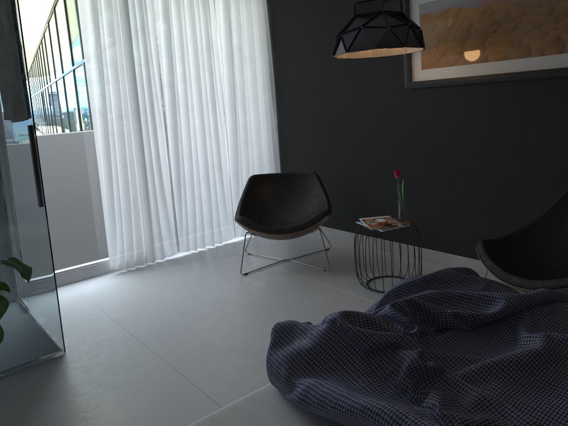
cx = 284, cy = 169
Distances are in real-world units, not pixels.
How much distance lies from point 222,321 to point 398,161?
186 cm

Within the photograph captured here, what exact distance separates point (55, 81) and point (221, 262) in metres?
1.95

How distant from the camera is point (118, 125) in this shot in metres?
3.98

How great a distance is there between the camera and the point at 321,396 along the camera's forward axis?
1.21 metres

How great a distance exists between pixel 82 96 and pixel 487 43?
3031mm

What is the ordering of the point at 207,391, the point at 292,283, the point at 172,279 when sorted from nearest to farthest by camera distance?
the point at 207,391 → the point at 292,283 → the point at 172,279

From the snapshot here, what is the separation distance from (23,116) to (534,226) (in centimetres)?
289

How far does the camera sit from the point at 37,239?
2.60 m

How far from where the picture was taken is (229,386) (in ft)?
7.51

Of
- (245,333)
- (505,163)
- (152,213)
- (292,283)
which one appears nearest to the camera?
(245,333)

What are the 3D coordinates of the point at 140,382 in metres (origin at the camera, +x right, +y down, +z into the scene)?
(-0.70, 1.03, 2.38)

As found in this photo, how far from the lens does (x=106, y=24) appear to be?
3.90 meters

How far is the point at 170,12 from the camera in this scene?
13.8 feet

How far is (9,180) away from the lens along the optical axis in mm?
2499

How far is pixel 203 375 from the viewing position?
2.40 metres

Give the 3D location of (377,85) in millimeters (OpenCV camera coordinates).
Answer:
(753, -673, 3947)

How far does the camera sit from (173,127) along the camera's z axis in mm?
4265

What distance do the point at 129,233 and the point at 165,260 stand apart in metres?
0.42

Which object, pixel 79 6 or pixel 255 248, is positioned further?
pixel 255 248

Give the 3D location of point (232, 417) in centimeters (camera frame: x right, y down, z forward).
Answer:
(-14, 69, 136)

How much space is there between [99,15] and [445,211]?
3.05 metres

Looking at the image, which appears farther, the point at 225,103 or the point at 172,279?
the point at 225,103

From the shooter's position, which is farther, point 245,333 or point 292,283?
point 292,283
